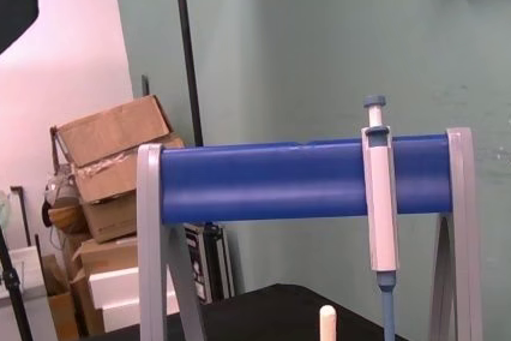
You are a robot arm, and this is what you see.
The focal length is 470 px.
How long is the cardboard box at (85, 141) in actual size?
~35.8 cm
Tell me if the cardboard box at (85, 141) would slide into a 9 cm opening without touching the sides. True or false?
False
